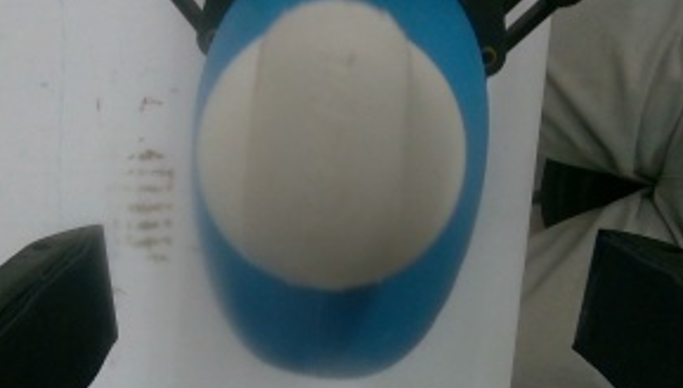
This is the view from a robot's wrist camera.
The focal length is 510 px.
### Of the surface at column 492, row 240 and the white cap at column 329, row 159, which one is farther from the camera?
The surface at column 492, row 240.

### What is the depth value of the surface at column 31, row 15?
320 millimetres.

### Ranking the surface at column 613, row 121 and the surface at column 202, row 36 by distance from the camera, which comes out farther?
The surface at column 613, row 121.

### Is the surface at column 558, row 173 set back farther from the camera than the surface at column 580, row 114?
Yes.

